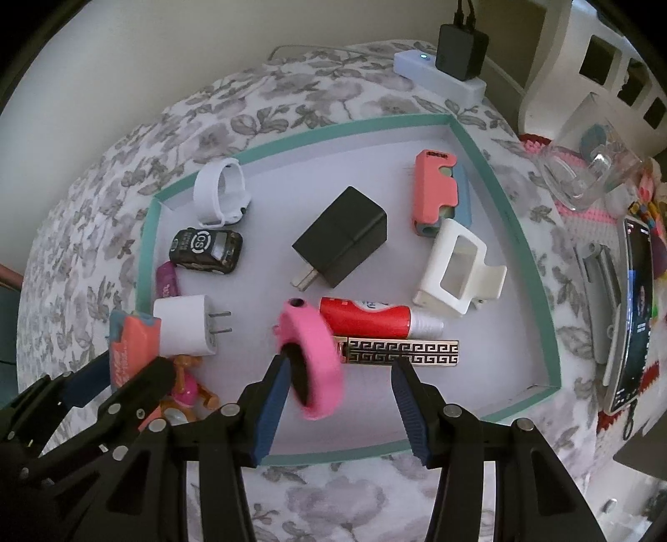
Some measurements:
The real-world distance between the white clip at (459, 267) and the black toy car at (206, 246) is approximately 7 inches.
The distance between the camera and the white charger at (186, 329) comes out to 6 inches.
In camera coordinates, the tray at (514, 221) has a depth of 6 inches.
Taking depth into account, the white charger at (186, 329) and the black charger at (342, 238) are 5 inches apart.
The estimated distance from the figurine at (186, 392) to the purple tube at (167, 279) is 4 inches.
